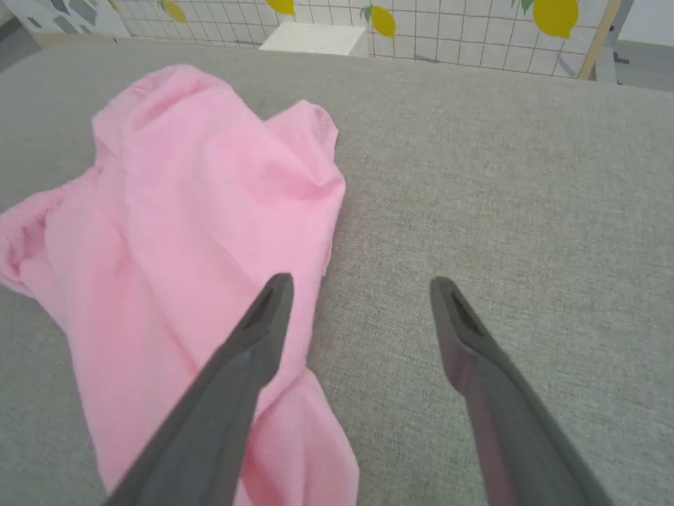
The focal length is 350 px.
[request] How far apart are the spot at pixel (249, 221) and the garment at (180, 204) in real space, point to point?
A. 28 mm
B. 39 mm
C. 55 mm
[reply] B
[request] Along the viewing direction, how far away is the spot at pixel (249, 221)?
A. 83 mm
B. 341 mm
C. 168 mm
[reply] C
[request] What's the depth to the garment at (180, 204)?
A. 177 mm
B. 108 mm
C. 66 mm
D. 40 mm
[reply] A
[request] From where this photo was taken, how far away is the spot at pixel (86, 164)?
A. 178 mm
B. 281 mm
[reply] B
